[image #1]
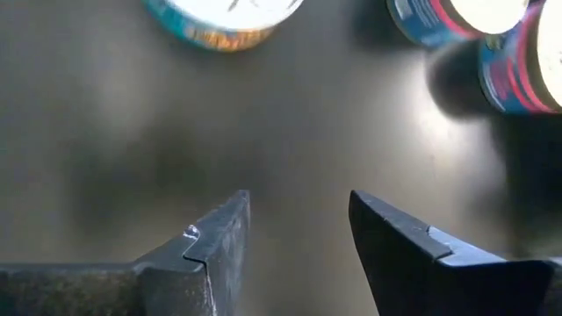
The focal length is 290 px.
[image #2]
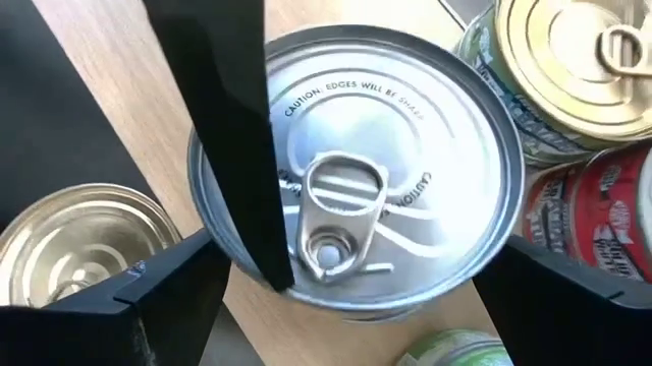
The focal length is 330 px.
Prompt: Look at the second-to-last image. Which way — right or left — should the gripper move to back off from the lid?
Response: left

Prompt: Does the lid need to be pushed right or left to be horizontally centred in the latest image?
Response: right

